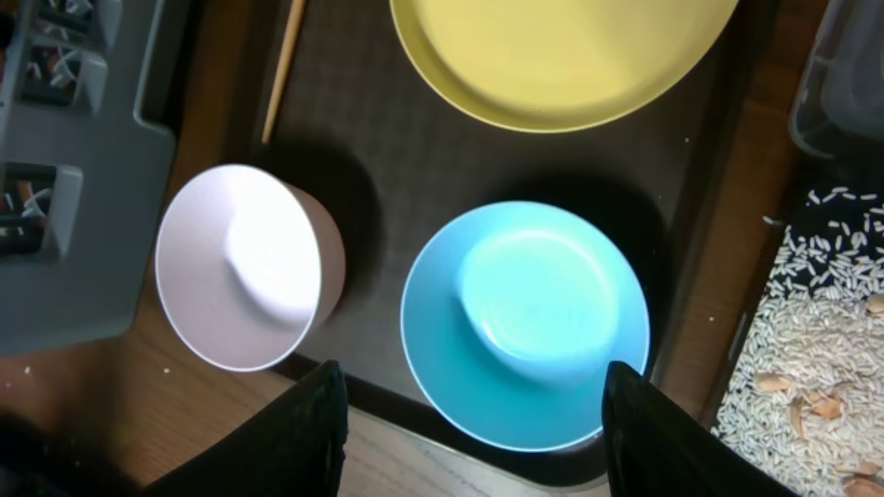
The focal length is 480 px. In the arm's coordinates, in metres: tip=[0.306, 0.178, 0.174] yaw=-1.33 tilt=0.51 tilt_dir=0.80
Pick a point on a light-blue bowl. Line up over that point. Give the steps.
Light-blue bowl: at (524, 306)
Going straight down, the gripper lands at: (560, 294)
Offset right in the image: about -0.021 m
Offset up in the image: about -0.008 m
Image right, in the arm's axes = (cos(yaw), sin(yaw)) = (cos(-1.33), sin(-1.33)) = (0.238, -0.971)
Image up, in the arm's axes = (-sin(yaw), cos(yaw)) = (0.971, 0.238)
Move = offset right * image right + offset up * image up = -0.021 * (0.238, -0.971) + (-0.008) * (0.971, 0.238) = (-0.013, 0.018) m
Target = tip + move = (0.306, 0.178) + (-0.013, 0.018) = (0.293, 0.196) m
Distance to move = sqrt((-0.013)^2 + 0.018^2) = 0.022 m
Lined up to begin with (within 0.02 m)? 0.022 >= 0.02, so no
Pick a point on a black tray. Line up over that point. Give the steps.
Black tray: at (395, 159)
Going straight down, the gripper lands at: (560, 294)
Offset right in the image: about -0.101 m
Offset up in the image: about 0.077 m
Image right, in the arm's axes = (cos(yaw), sin(yaw)) = (cos(-1.33), sin(-1.33)) = (0.238, -0.971)
Image up, in the arm's axes = (-sin(yaw), cos(yaw)) = (0.971, 0.238)
Move = offset right * image right + offset up * image up = -0.101 * (0.238, -0.971) + 0.077 * (0.971, 0.238) = (0.051, 0.116) m
Target = tip + move = (0.306, 0.178) + (0.051, 0.116) = (0.357, 0.294) m
Distance to move = sqrt(0.051^2 + 0.116^2) = 0.127 m
Lined up to begin with (within 0.02 m)? 0.127 >= 0.02, so no
